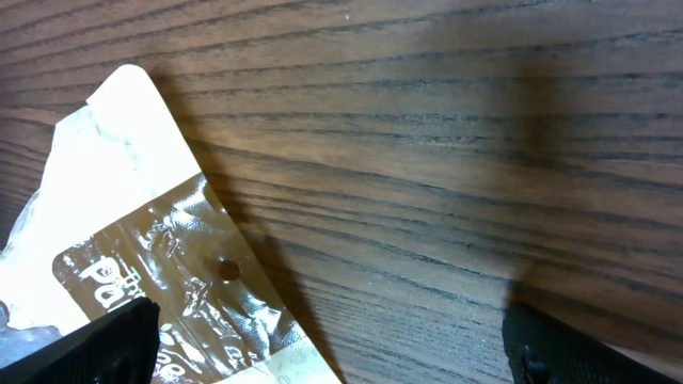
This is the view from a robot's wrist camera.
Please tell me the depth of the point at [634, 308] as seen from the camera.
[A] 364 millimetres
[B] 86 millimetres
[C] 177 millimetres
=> B
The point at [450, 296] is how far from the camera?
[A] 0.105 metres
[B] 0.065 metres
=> A
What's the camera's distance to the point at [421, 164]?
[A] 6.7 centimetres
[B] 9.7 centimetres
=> B
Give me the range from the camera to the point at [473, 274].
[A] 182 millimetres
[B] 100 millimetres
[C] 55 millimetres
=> B
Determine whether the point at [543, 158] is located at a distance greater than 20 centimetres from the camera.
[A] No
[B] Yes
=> A
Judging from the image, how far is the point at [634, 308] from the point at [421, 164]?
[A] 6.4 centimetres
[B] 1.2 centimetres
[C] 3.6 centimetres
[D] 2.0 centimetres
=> A
